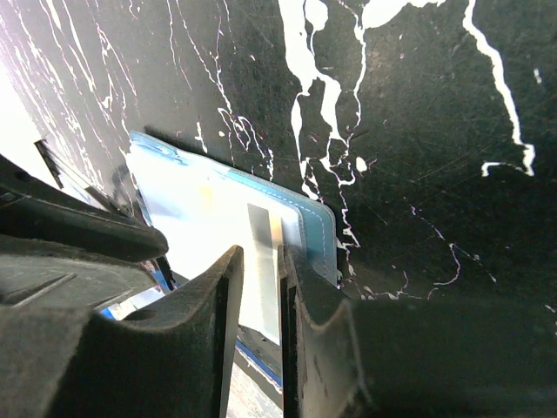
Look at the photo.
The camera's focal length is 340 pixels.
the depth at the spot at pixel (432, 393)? 3.0 cm
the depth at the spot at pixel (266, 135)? 12.9 cm
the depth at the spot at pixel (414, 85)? 8.0 cm
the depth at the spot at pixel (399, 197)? 9.9 cm
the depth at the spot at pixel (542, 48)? 6.0 cm
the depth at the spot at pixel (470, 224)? 8.7 cm
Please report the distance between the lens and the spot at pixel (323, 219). 12.5 cm
